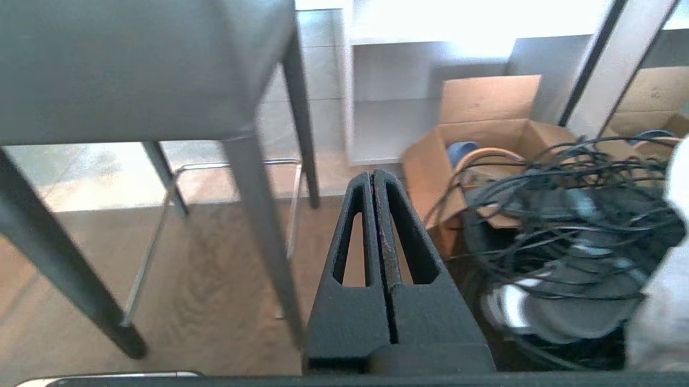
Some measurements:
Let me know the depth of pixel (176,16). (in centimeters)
28.4 centimeters
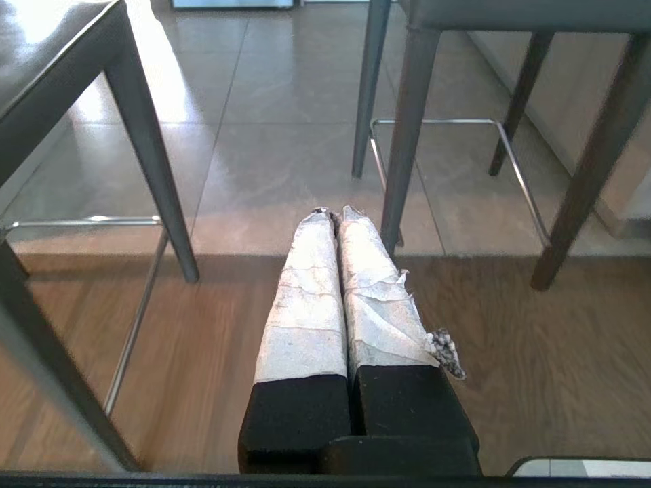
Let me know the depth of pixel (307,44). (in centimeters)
197.5 centimeters
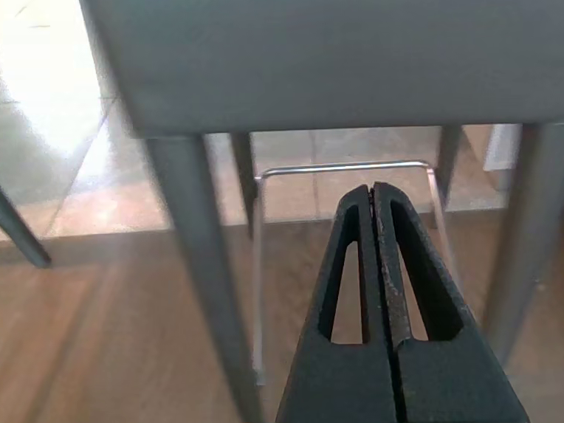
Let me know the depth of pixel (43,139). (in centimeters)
142.3 centimeters
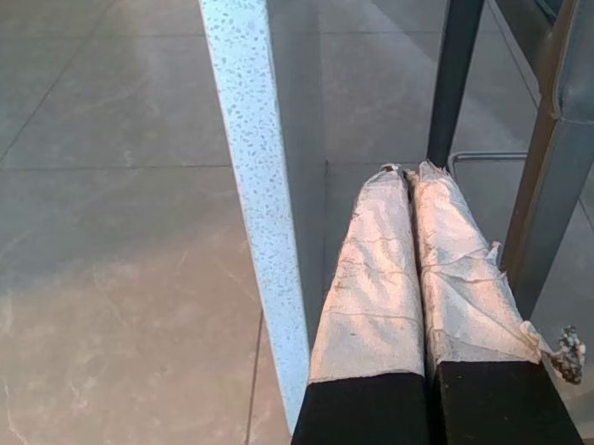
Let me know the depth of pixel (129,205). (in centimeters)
115.5 centimeters
